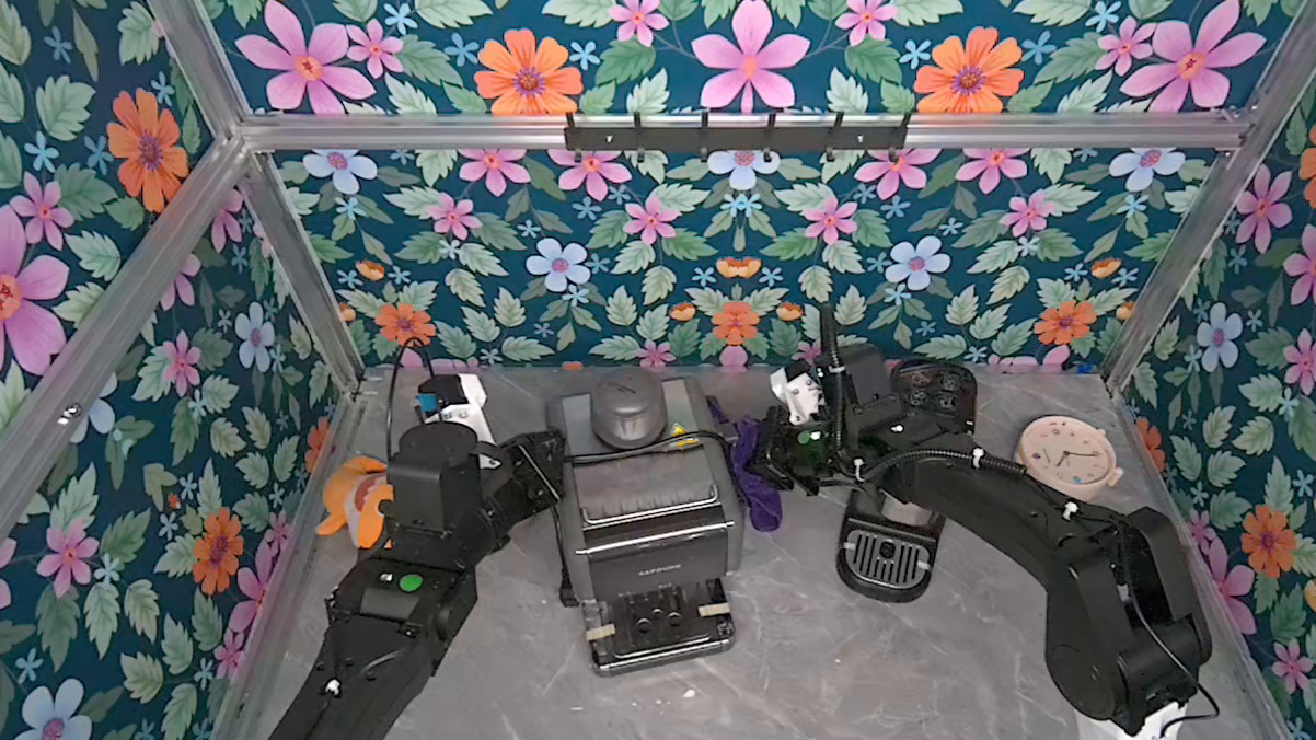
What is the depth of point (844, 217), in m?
1.064
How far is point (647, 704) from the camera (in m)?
0.904
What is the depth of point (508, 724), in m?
0.892
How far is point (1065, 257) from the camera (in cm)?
111.6
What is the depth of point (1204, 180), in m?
1.015
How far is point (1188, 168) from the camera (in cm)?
100.1
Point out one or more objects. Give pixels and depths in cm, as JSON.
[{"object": "black hook rail", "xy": [707, 139], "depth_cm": 93.3}]
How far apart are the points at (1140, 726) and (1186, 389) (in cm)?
72.1
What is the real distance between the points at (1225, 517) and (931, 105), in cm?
64.6
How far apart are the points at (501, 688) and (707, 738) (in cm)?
24.2
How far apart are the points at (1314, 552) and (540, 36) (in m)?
1.033
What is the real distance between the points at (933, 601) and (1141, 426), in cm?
49.8
